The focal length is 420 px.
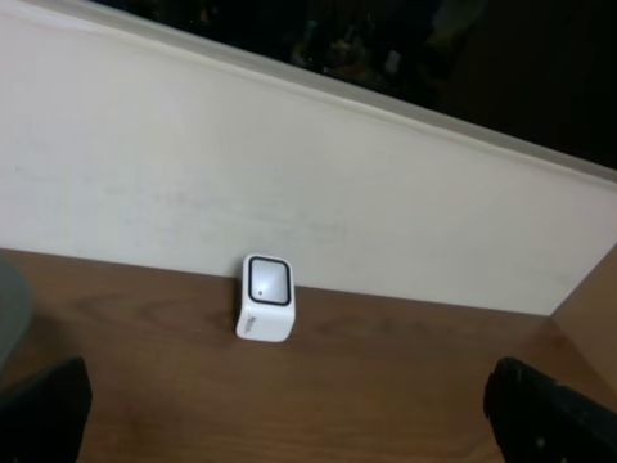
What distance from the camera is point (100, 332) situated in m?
0.563

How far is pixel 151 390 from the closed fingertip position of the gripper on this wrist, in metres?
0.505

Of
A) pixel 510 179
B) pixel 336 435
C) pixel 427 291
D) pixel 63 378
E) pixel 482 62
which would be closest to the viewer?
pixel 63 378

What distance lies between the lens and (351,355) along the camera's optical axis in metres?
0.715

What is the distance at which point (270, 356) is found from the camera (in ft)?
2.116

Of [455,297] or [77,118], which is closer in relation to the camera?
[77,118]

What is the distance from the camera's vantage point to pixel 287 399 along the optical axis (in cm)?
59.6

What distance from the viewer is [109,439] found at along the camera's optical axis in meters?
0.461

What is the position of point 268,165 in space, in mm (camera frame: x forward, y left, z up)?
(636, 63, 101)

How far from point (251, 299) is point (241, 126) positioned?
25.6 centimetres

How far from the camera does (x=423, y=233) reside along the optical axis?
804 millimetres

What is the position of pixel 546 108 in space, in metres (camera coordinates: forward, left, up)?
(1.440, -0.800, 0.413)

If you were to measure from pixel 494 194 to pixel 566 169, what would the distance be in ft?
0.463

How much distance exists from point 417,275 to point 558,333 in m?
0.441

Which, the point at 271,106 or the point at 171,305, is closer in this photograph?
the point at 271,106

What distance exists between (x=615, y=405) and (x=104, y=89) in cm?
110.9

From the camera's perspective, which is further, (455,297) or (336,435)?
(455,297)

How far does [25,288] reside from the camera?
26.3 cm

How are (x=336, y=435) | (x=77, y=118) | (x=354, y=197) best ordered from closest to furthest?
1. (x=77, y=118)
2. (x=336, y=435)
3. (x=354, y=197)

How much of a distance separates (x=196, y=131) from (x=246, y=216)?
6.53 inches

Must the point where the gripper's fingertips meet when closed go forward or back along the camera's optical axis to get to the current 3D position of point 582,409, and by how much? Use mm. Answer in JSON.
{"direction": "back", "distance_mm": 25}

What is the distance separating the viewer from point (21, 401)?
2.75 inches

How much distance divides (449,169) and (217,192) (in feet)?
1.284

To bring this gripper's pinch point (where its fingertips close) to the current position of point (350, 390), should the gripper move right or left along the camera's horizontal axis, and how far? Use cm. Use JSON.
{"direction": "right", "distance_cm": 7.0}

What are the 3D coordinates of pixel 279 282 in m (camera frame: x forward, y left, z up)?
(0.673, 0.047, -0.082)

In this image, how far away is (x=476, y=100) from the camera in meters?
1.392

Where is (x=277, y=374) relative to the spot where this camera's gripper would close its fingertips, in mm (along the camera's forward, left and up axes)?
(529, 42, -181)
